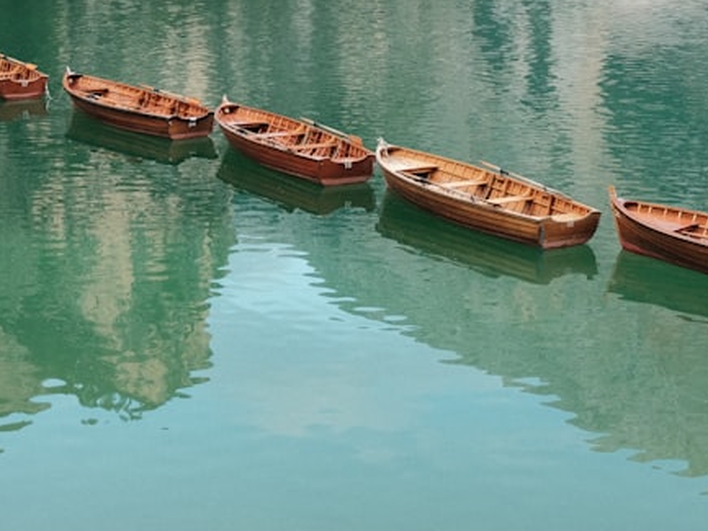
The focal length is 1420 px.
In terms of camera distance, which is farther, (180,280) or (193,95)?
(193,95)

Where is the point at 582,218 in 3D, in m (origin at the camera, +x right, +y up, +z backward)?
(7.19, 1.49, -44.77)

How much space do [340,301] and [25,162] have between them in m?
19.3

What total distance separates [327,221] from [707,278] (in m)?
13.2

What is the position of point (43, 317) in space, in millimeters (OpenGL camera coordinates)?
(-8618, -1449, -39383)

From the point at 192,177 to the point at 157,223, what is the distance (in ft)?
20.0

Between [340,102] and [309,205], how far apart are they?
15312 mm

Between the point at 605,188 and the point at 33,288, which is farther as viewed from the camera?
the point at 605,188

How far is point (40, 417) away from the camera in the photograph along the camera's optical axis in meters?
33.5

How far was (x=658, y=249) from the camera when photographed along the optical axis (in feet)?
145

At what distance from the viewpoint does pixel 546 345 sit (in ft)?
128

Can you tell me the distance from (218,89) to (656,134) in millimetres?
20714

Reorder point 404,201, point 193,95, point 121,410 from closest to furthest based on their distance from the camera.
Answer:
point 121,410, point 404,201, point 193,95

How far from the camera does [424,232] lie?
47.9m

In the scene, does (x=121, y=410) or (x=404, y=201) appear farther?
(x=404, y=201)

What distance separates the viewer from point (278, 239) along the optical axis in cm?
4720

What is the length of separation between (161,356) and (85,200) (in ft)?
50.2

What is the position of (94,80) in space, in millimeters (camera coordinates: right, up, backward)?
(-11550, 8207, -63083)

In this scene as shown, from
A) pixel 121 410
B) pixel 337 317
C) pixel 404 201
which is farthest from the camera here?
pixel 404 201

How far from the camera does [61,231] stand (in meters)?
47.0

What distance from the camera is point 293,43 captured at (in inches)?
3109

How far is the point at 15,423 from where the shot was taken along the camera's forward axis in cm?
3311

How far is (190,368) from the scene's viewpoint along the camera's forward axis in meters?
36.6
